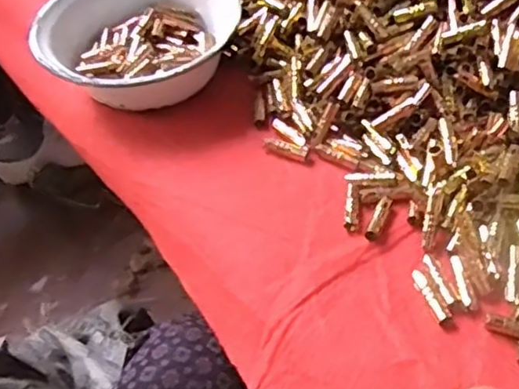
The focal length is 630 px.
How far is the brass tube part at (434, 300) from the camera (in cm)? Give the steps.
Edge pixels: (413, 270), (447, 322)
Real size: about 4.3 cm
Apparent size = sqrt((447 - 413)^2 + (322 - 270)^2) = 62 px
Depth = focal length * real size / apparent size = 630 * 4.3 / 62 = 43.7 cm
